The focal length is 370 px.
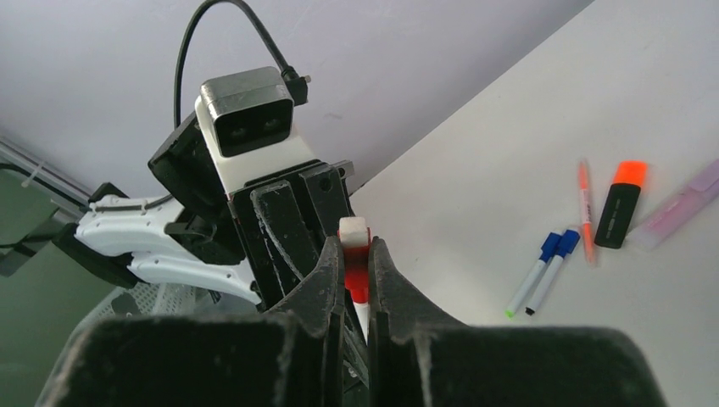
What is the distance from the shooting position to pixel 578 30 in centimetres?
57.5

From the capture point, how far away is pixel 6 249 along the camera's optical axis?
59.9 cm

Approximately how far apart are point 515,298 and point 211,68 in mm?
549

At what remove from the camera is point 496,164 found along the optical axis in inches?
20.19

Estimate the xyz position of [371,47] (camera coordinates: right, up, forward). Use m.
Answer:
(0.016, 0.276, 0.643)

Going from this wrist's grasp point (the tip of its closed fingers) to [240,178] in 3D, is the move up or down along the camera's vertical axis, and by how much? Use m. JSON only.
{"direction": "up", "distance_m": 0.031}

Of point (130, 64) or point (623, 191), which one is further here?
point (130, 64)

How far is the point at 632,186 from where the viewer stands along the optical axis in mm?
369

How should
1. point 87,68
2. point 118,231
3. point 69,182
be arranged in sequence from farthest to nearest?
point 69,182, point 87,68, point 118,231

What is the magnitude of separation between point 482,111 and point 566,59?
141 mm

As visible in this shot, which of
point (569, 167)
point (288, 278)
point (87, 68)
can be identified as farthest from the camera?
point (87, 68)

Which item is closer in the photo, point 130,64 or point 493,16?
point 130,64

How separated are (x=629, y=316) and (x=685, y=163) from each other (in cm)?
17.1

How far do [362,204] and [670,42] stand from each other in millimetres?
478

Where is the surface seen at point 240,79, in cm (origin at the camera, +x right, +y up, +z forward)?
(-6.3, 6.4, 18.9)

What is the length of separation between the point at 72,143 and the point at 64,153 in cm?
2.1

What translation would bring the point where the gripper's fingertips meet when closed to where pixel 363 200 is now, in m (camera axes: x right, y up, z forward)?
(0.003, 0.022, 0.497)

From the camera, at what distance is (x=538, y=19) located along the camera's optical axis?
708mm

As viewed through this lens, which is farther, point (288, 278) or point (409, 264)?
point (409, 264)

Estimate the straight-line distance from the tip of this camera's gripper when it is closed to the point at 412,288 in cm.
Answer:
5.8

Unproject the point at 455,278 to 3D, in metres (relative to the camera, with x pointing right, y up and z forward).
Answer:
(0.113, -0.090, 0.442)

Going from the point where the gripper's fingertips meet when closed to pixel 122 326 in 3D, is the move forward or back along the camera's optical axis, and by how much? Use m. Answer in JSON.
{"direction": "back", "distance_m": 0.115}

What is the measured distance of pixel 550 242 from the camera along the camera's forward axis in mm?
389

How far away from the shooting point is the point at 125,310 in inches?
26.26

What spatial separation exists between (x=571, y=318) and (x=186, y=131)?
36.7 centimetres

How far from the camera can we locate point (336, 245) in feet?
0.436

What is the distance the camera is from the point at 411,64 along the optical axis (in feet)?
2.232
